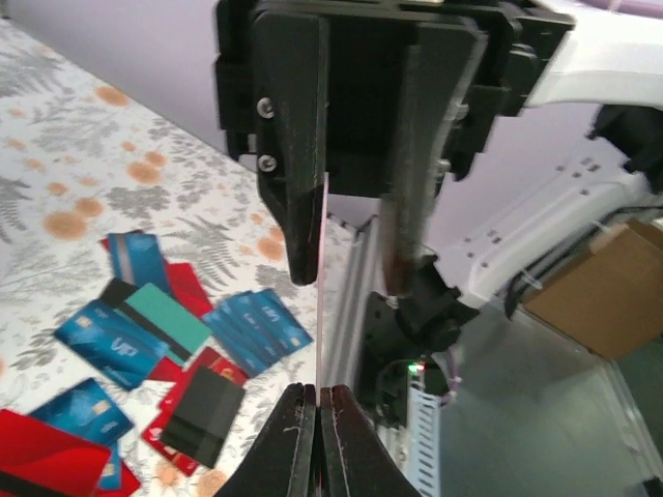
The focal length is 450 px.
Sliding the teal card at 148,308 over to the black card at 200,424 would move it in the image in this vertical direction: down.
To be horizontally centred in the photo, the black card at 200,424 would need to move right.
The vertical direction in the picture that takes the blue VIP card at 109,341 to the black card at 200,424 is down.
